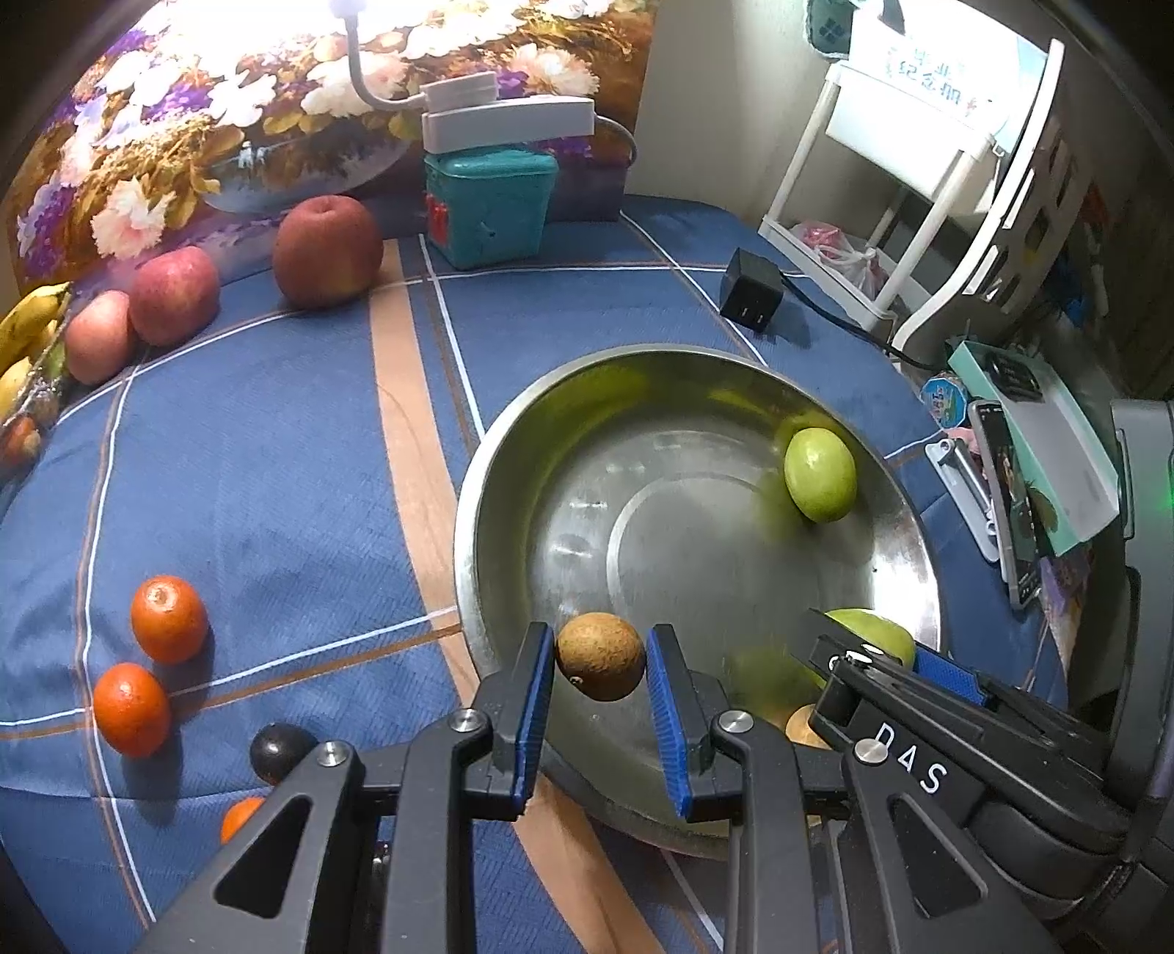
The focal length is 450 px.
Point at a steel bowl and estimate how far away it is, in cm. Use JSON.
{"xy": [625, 488], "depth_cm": 21.2}
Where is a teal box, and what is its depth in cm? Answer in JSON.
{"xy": [486, 200], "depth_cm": 23.8}
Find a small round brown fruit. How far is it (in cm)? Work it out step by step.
Location: (596, 647)
Opposite edges: (565, 624), (637, 684)
Span in pixels = √((637 − 565)² + (684 − 624)²) = 94 px
Real span ≈ 2.6 cm
Distance from the camera = focal length × real span / span in pixels = 450 × 2.6 / 94 = 12.4 cm
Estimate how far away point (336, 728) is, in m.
0.133
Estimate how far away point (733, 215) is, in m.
0.466
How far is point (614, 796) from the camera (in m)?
0.119
